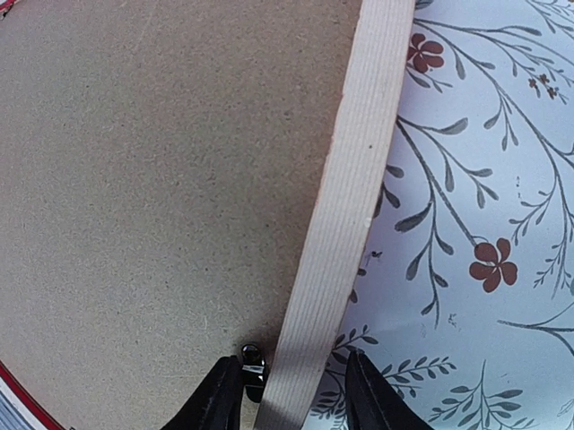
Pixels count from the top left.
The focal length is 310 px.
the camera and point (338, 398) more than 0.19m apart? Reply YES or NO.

NO

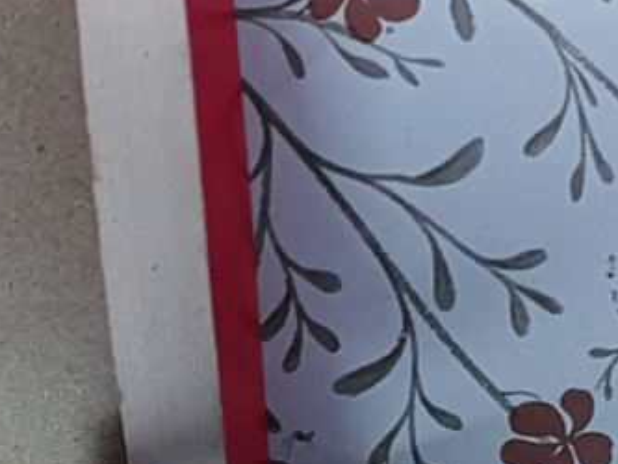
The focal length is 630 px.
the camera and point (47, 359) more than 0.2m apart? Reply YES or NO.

NO

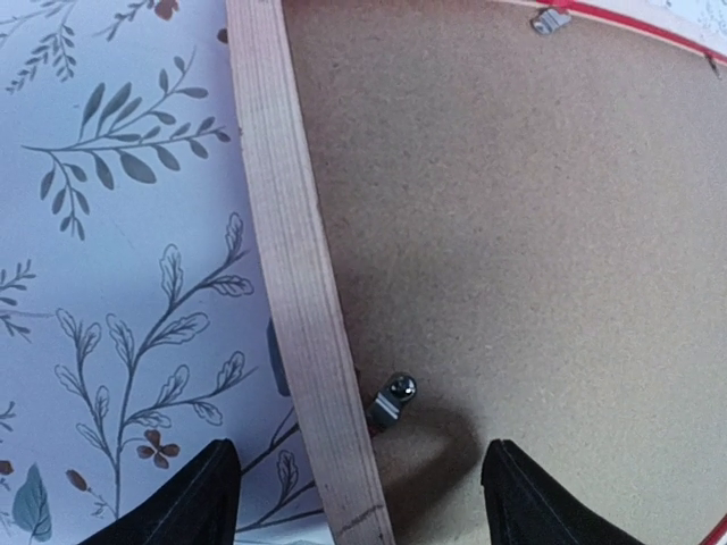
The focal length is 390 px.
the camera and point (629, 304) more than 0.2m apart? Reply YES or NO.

NO

